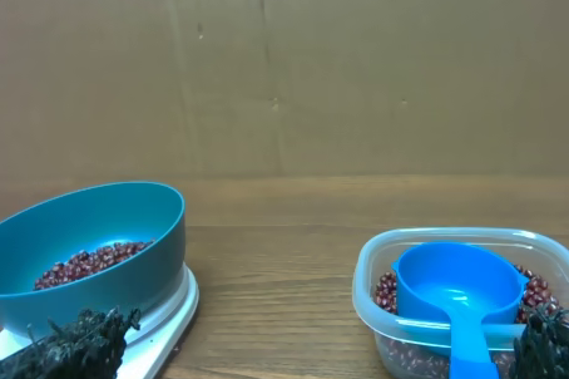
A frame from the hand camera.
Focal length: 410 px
The sideways correction needed to align the end effector with the scale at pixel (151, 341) is 13.9 cm to the left.
The blue bowl at pixel (107, 213) appears at a camera distance of 40.9 cm.
The scale sits 32.0 cm from the camera.
